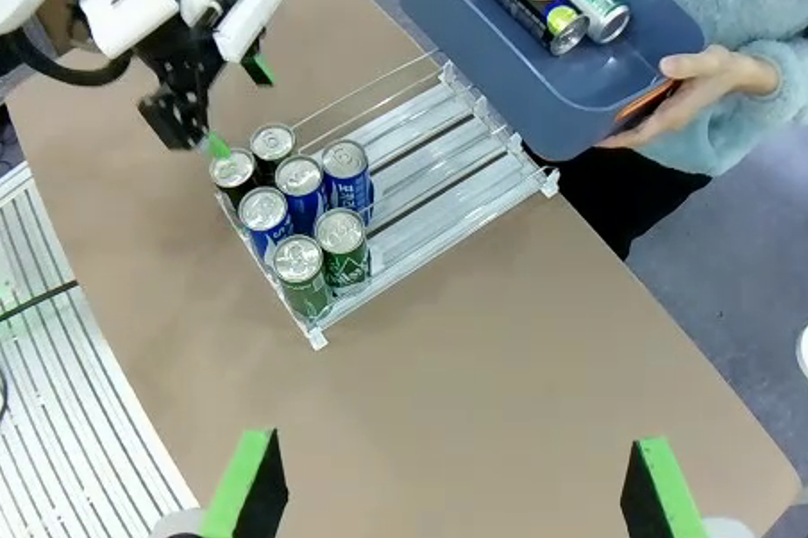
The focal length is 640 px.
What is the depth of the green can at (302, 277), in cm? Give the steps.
Real size ≈ 4.5 cm
Edges: (279, 283), (323, 273)
Apparent size = sqrt((323 - 279)^2 + (283 - 273)^2) = 45 px
Distance = focal length * real size / apparent size = 640 * 4.5 / 45 = 64.0 cm
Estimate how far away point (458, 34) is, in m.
0.642
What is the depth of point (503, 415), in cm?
72.6
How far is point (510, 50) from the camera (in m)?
0.578
